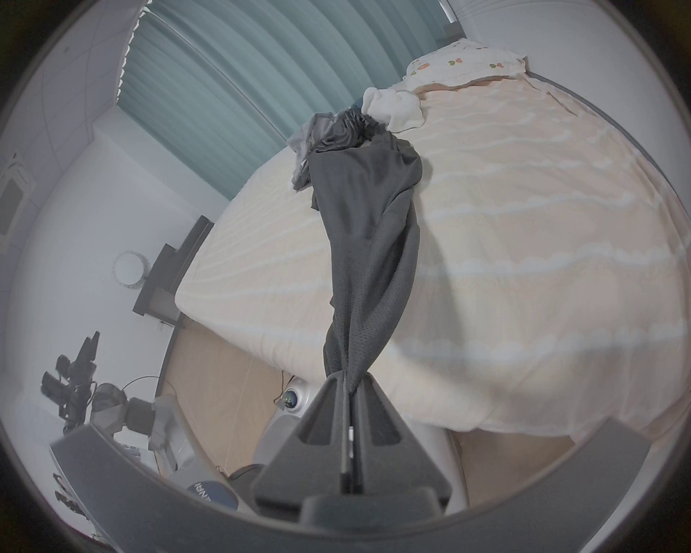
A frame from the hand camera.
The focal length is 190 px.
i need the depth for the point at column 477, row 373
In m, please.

0.119 m

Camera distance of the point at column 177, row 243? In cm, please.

221.8 cm

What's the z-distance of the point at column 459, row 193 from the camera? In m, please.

0.206 m

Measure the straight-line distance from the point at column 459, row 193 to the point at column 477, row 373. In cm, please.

20.7 cm

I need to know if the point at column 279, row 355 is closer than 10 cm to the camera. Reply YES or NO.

NO

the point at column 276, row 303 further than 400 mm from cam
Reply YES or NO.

NO

